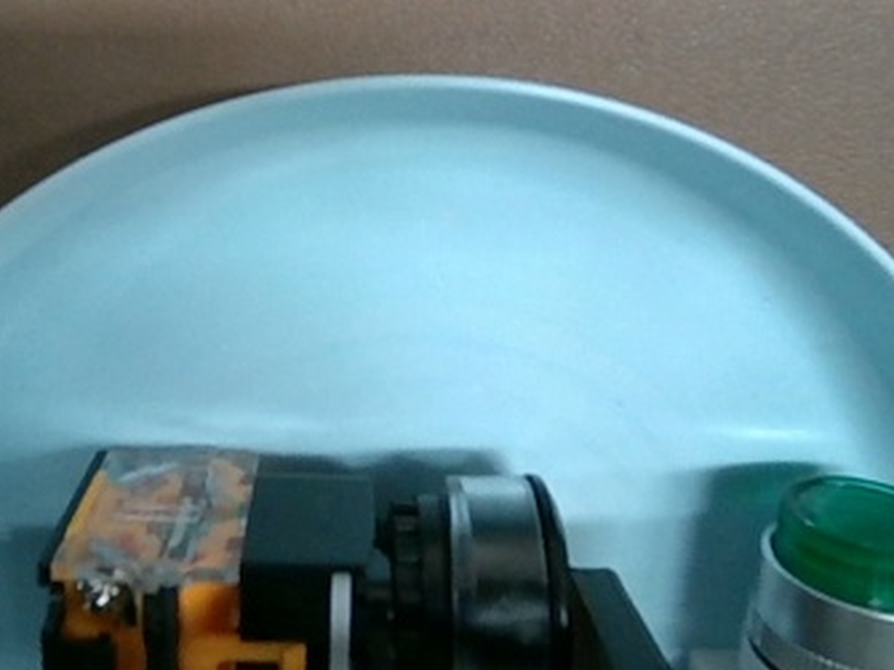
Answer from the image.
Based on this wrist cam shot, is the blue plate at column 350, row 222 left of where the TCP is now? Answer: no
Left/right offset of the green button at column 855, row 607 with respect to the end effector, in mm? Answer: 81 millimetres right
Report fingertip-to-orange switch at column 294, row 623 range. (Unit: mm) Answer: 40 millimetres
